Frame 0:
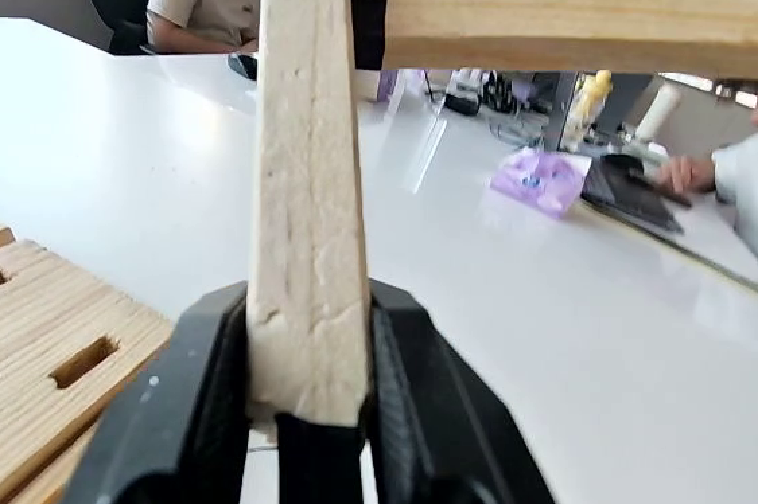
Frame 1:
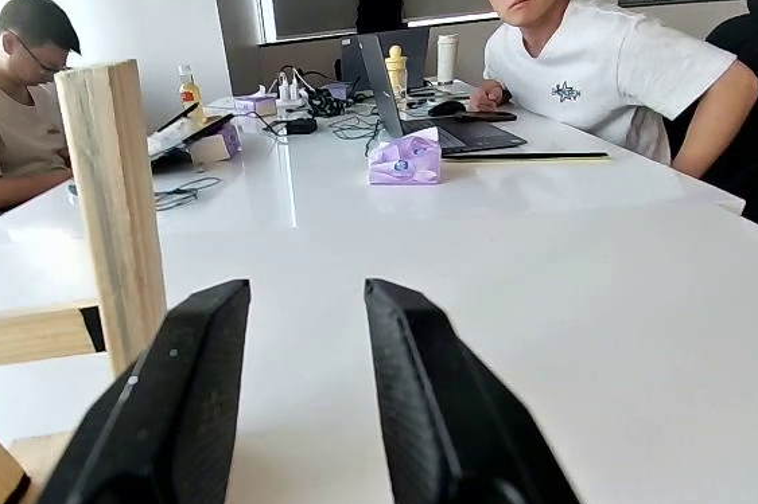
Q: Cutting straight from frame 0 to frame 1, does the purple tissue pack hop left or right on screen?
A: left
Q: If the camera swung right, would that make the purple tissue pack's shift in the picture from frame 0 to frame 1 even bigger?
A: yes
